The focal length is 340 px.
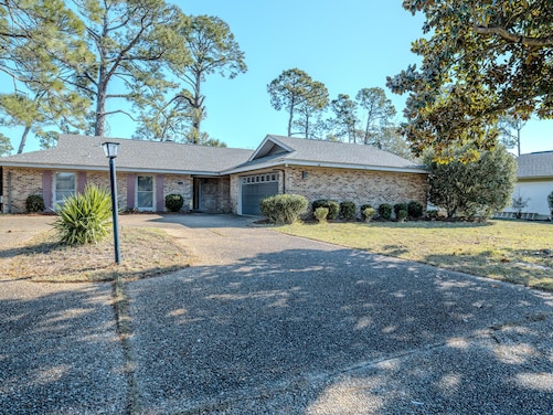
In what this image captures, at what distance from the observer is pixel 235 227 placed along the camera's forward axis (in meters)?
12.0

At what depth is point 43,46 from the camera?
9.44m

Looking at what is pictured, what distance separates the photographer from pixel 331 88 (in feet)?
122

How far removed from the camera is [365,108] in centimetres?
4065

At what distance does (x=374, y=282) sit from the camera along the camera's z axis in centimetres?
516

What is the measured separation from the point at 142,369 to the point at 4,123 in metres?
13.7

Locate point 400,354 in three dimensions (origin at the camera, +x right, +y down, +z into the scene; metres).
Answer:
(1.08, 1.28, 2.95)

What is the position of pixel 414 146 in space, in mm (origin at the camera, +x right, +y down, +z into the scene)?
(3543, -1573, 8734)

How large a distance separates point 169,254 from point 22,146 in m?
36.8

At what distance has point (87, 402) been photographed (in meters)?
2.19

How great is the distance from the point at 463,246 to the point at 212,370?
8.02 meters

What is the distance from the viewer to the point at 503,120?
4211 centimetres

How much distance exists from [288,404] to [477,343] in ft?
6.74

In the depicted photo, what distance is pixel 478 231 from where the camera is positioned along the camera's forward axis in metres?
12.4

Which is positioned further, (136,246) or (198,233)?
(198,233)

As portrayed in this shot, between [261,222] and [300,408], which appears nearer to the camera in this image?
[300,408]

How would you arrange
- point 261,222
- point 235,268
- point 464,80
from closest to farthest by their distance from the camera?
point 235,268, point 464,80, point 261,222

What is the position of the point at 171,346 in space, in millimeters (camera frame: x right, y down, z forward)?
(-935, 1234, 2998)

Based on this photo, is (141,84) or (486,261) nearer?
(486,261)

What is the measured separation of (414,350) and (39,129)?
1176cm

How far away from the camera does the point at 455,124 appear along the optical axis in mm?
8027

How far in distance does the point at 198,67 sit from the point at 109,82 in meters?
8.04

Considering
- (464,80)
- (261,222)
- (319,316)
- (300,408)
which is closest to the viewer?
(300,408)
